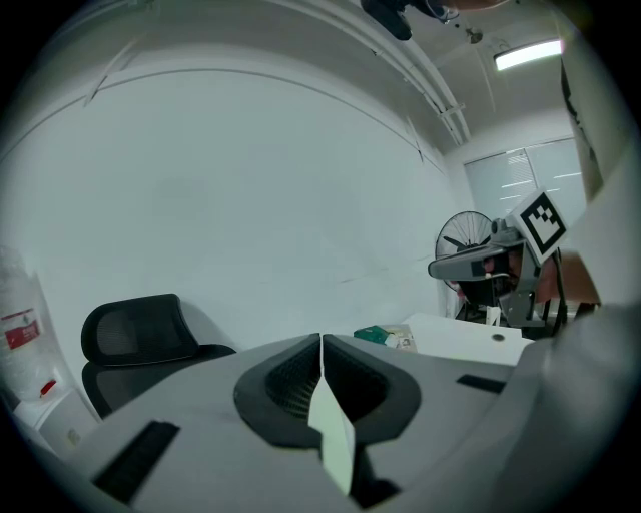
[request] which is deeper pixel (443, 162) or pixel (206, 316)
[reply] pixel (443, 162)
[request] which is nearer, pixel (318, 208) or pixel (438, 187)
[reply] pixel (318, 208)
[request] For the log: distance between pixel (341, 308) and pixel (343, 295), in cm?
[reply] 5.7
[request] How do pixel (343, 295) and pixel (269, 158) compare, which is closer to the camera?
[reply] pixel (269, 158)
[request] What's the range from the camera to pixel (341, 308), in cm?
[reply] 62.8
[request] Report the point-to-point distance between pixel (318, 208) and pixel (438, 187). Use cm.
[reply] 176.1
